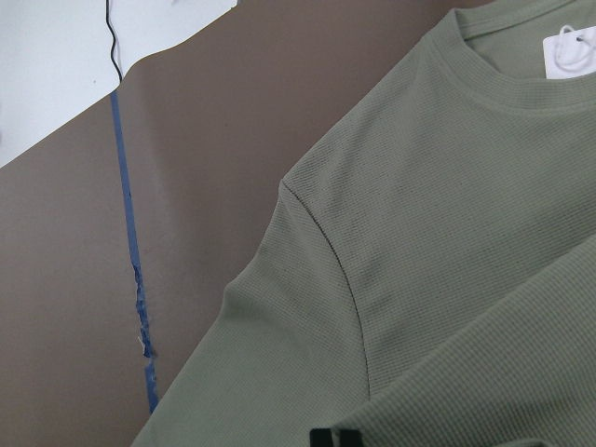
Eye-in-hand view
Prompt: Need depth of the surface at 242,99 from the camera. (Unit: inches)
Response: 14.7 in.

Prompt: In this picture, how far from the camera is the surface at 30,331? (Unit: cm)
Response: 42.3 cm.

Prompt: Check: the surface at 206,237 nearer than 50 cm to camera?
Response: Yep.

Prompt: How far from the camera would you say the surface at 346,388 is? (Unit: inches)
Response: 10.7 in.

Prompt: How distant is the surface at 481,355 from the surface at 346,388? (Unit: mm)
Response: 118 mm.

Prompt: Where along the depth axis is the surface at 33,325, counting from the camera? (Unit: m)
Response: 0.424 m.

